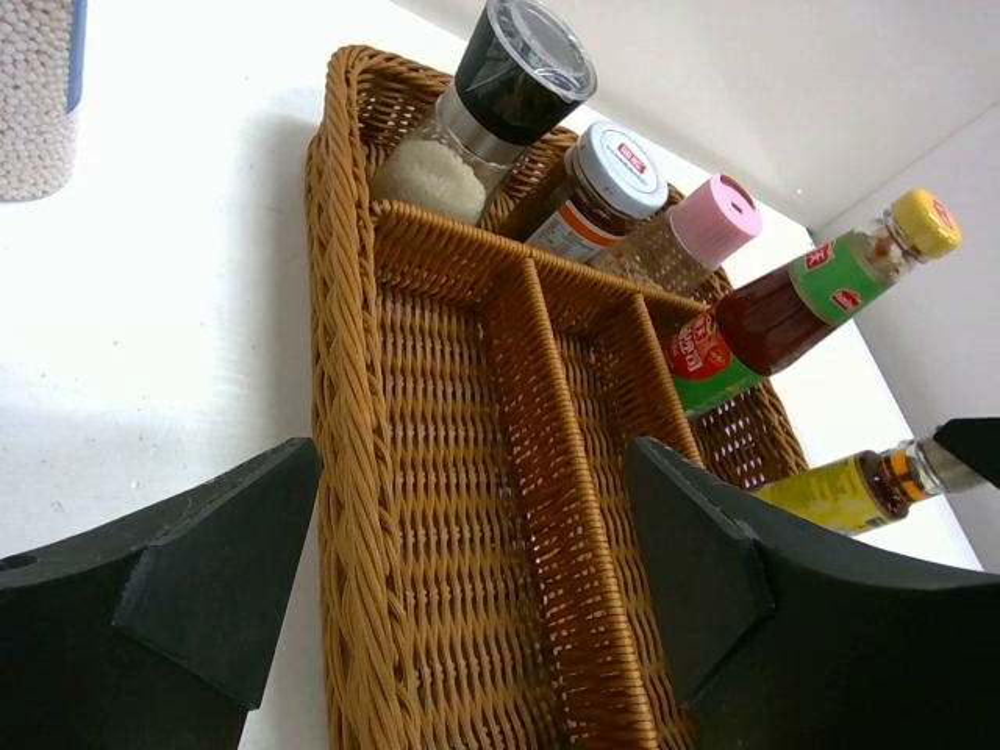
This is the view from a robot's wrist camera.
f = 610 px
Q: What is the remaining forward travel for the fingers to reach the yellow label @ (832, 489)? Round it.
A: 7 centimeters
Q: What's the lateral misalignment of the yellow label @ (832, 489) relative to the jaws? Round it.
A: right by 17 centimeters
